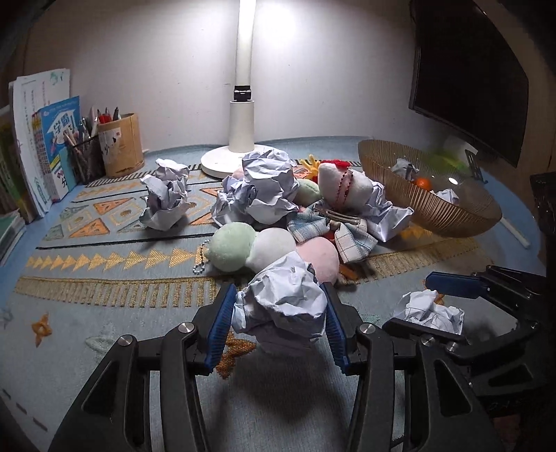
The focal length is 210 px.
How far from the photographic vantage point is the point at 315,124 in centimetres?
45.2

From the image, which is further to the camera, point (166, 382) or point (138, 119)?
point (138, 119)

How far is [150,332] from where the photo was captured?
5.14 inches

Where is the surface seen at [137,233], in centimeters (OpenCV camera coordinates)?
(-16.6, 0.2, 21.8)

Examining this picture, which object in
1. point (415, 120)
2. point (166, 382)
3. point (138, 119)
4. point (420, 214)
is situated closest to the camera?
point (166, 382)

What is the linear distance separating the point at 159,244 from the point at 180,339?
16.7 centimetres

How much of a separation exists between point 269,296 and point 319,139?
1.561 feet

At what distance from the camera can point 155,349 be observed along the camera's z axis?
0.214ft

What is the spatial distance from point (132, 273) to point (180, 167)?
0.153m

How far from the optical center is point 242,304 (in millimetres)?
103

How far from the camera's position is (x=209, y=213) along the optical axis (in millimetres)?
255

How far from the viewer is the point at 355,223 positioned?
0.199m

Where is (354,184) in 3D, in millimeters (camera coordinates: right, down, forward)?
(76, -46, 192)

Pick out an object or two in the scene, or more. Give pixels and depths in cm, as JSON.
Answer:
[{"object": "patterned mat", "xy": [104, 278], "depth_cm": 16.1}, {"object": "white lamp", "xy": [243, 114], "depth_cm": 34.4}, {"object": "crumpled white paper ball", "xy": [281, 299], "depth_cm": 8.5}]

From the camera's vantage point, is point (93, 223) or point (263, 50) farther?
point (263, 50)

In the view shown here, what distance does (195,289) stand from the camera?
168mm

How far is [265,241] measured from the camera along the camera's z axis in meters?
0.178

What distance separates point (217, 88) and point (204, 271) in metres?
0.387
